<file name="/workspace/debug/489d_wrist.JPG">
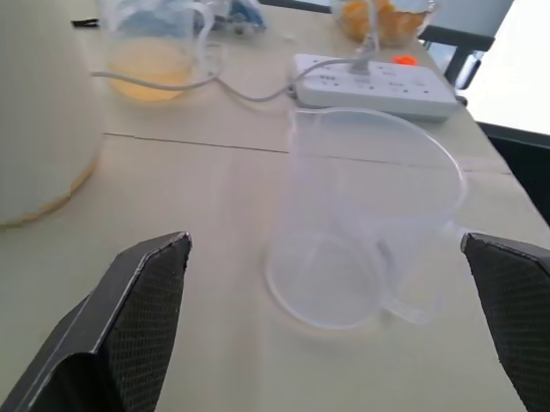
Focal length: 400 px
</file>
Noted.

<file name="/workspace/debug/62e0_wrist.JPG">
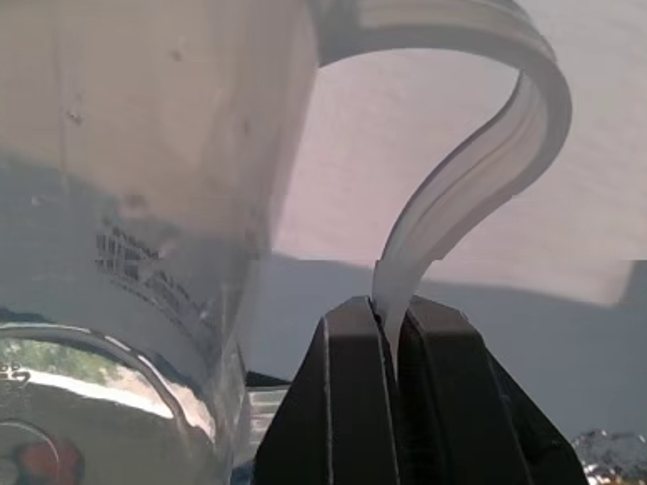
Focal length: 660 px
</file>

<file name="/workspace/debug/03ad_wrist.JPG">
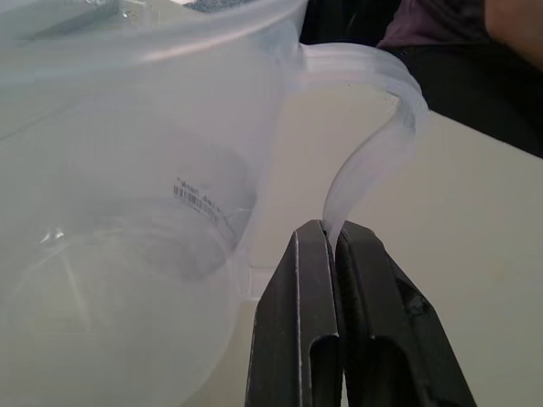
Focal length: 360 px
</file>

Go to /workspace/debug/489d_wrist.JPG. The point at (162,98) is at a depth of 39.2 cm.
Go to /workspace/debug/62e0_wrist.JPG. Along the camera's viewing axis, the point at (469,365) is 7.3 cm out.
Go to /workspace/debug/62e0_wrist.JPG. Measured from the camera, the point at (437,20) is 7.4 cm away.
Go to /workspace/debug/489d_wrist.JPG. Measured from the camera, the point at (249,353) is 22.9 cm away.
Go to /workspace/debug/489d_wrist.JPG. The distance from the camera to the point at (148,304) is 7.1 cm.
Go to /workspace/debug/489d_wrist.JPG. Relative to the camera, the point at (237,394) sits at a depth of 21.0 cm.
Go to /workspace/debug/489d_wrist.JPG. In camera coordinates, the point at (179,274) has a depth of 9.0 cm.
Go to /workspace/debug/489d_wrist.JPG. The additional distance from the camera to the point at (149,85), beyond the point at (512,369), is 30.0 cm.
